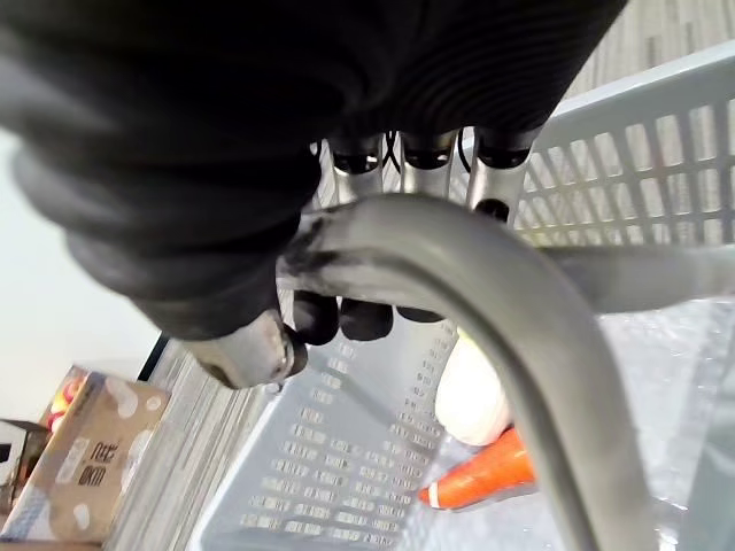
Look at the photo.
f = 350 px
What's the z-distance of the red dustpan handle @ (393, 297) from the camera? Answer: This photo doesn't show any red dustpan handle.
Where in the image can you see a basket handle? Answer: (484, 277)
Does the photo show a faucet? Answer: no
